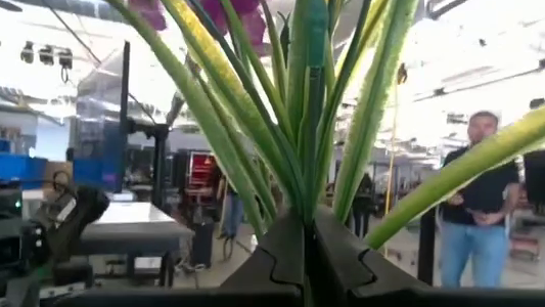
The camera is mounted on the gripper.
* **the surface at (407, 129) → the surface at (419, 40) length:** 1.21 meters.
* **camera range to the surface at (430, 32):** 3.65 meters.
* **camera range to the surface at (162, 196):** 1.53 meters.
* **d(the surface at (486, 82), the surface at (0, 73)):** 5.95 meters.
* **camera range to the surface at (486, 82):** 4.14 meters.
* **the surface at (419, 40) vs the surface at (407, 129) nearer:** The surface at (419, 40).
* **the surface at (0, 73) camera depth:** 3.94 meters.
